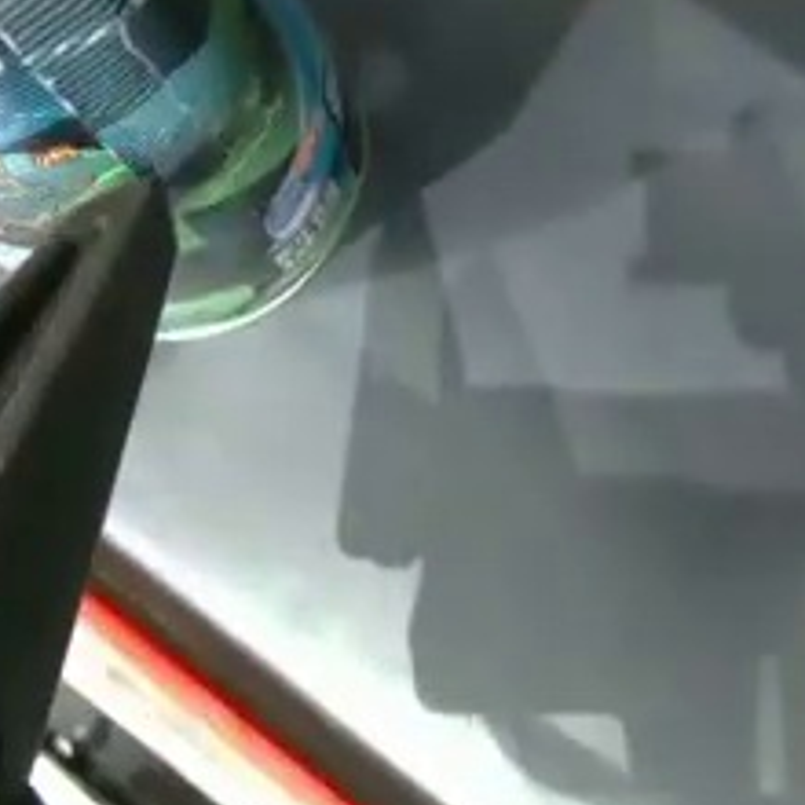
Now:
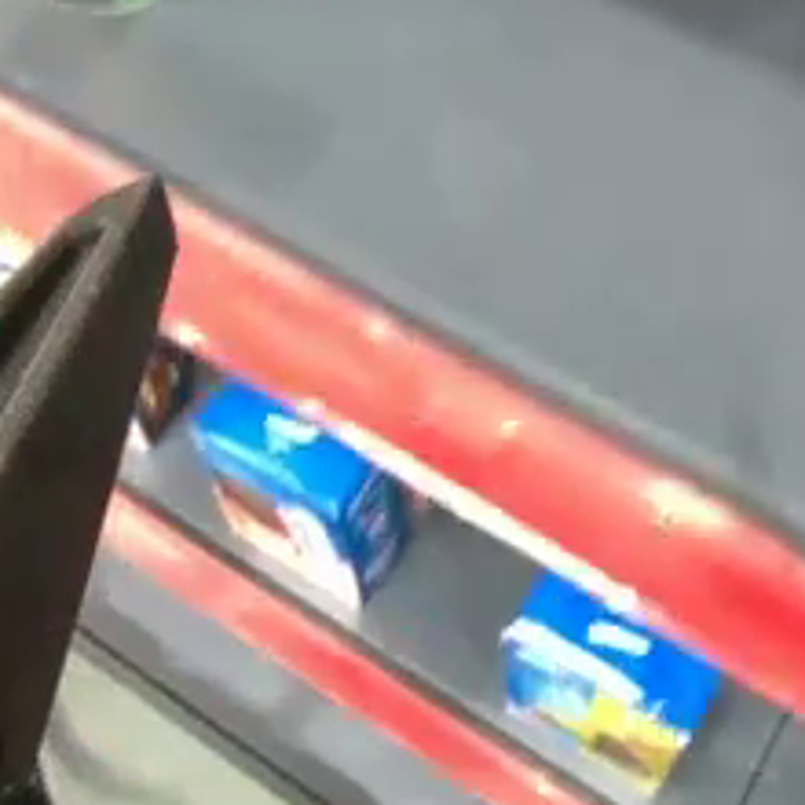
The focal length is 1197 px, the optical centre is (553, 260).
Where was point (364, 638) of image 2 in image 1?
hidden
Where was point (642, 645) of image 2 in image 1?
out of view
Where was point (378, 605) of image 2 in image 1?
hidden
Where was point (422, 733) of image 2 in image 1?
hidden
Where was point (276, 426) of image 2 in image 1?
hidden
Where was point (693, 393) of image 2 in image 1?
out of view
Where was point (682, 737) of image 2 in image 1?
out of view
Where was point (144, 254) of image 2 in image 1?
on the gripper
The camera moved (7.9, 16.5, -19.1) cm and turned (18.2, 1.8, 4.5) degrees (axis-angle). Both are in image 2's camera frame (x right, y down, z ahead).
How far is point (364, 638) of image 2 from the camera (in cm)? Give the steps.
Same point in image 1: hidden, so can't triangulate
Depth by eye: about 70.8 cm
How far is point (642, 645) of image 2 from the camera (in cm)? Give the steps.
Same point in image 1: out of view, so can't triangulate
Depth by eye: about 58.0 cm
